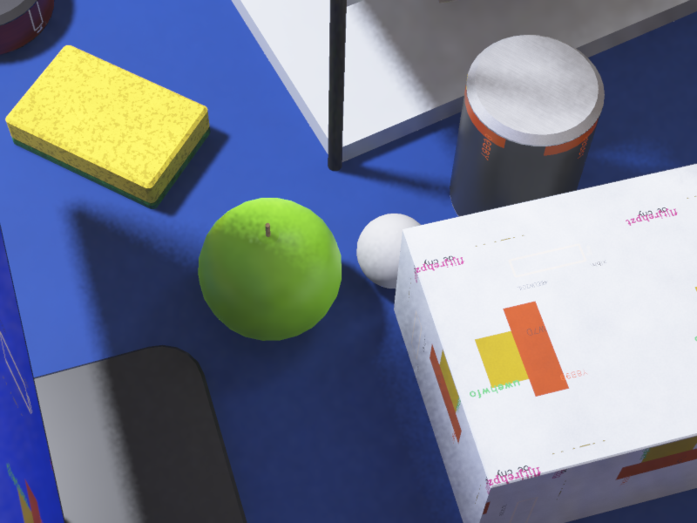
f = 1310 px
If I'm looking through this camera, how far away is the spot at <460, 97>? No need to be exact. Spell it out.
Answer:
thirty-two inches
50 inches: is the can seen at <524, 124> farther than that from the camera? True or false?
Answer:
false
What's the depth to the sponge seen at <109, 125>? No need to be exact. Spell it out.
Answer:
thirty-one inches
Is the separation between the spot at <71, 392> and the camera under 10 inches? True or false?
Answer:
false
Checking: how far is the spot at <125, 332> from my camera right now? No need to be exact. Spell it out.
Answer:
twenty-nine inches
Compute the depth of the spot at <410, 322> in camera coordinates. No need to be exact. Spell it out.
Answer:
twenty-eight inches
